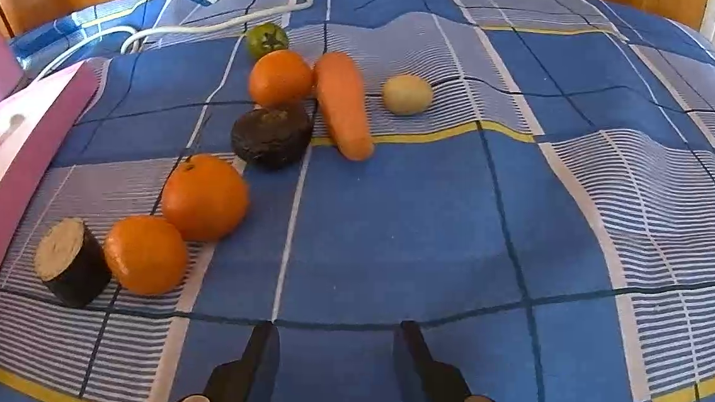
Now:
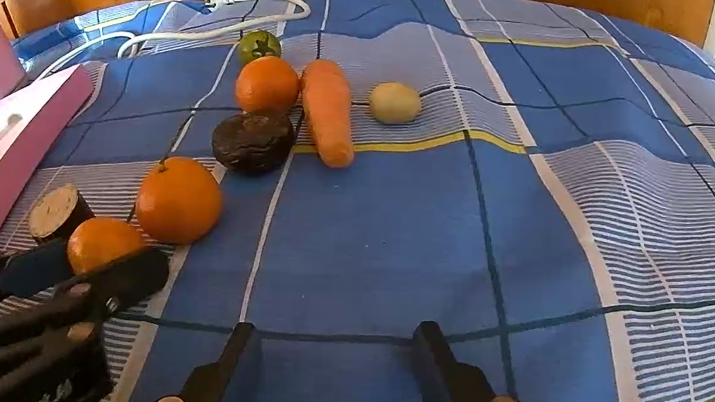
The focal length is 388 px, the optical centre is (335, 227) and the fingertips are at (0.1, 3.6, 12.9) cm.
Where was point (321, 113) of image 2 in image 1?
[339, 106]
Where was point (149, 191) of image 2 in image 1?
[176, 189]
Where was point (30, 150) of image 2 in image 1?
[40, 151]
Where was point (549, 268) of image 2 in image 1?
[563, 252]
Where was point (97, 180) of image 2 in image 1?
[113, 179]
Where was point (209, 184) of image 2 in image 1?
[236, 180]
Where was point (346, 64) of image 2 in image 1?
[355, 55]
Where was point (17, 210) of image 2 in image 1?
[31, 212]
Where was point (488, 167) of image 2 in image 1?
[501, 157]
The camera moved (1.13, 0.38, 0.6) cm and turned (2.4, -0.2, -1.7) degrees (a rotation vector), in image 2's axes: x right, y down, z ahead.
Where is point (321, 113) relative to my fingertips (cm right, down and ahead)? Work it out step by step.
In image 1: (339, 106)
Lens distortion: small
Without the rotation = (339, 106) rotated by (-2.4, 0.2, 1.7) degrees = (344, 124)
Disparity in x = 344 - 321 = 23 px
Pixels from centre = 344 - 335 = 9 px
Depth = (focal length * move right - pixels from centre * move ahead) / disparity = (388 * 1.13 - 9 * 0.6) / 23 = (438.44 - 5.4) / 23 = 433.04 / 23 = 18.8 cm
Right of the camera ~ -0.7 cm
Down from the camera ~ -5.7 cm
From the fingertips = (right, down, depth) - fingertips = (-0.7, -5.7, 18.8) - (0.1, 3.6, 12.9) = (-0.8, -9.3, 5.9) cm
Between the fingers? no
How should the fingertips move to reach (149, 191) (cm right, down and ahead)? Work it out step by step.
In image 1: (176, 189)
Lens distortion: too large to triangulate
Depth by eye ~ 15.0 cm
Right of the camera ~ -7.8 cm
Down from the camera ~ -1.5 cm
From the fingertips = (right, down, depth) - fingertips = (-7.8, -1.5, 15.0) - (0.1, 3.6, 12.9) = (-7.9, -5.1, 2.1) cm
Between the fingers? no
